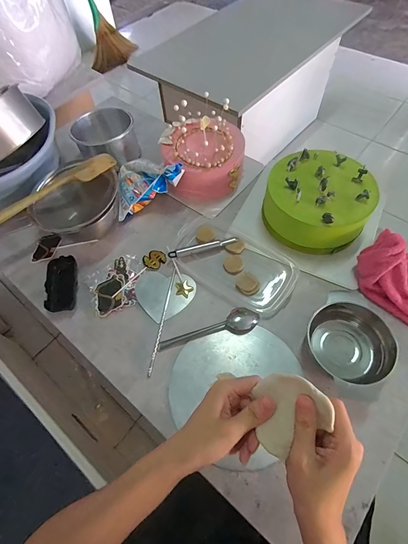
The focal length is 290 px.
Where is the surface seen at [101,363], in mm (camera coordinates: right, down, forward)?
(-170, 151, 487)

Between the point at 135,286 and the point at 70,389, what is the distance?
0.523 meters

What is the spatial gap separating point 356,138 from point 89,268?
60.56 inches

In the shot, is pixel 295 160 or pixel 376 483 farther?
pixel 295 160

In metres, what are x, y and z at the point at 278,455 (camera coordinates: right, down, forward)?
(0.068, 0.166, 0.267)

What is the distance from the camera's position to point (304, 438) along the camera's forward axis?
0.257 metres

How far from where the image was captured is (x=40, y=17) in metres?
0.781

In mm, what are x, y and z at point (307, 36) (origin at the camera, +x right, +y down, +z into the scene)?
(449, -1021, 1279)

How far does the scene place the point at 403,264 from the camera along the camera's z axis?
49.1 cm

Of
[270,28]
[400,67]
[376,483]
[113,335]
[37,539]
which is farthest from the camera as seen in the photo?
[400,67]

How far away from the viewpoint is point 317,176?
0.557 m

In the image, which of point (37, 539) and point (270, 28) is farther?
point (270, 28)

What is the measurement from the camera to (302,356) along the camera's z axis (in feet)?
1.568

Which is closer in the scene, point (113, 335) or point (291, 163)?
point (113, 335)

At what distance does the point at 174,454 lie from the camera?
274mm

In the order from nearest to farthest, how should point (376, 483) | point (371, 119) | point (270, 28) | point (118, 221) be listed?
point (376, 483), point (118, 221), point (270, 28), point (371, 119)

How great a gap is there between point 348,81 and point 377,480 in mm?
2150

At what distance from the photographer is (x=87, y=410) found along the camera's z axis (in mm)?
837

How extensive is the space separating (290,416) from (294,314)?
26.2cm

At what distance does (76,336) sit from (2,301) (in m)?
0.863

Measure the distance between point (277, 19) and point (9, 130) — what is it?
124.8cm

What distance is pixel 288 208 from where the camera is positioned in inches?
20.89

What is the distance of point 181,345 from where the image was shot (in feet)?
1.627
